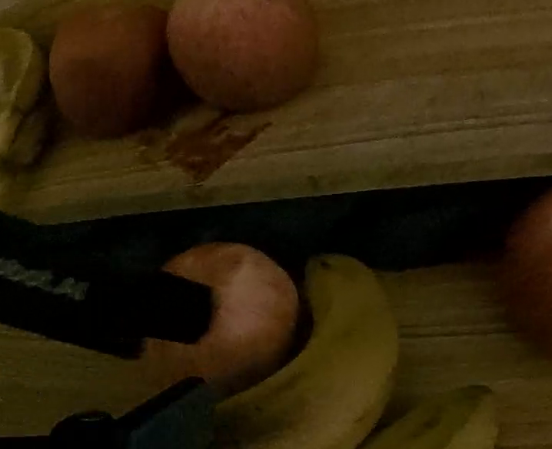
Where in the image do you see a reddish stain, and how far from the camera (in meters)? (209, 142), 0.248 metres
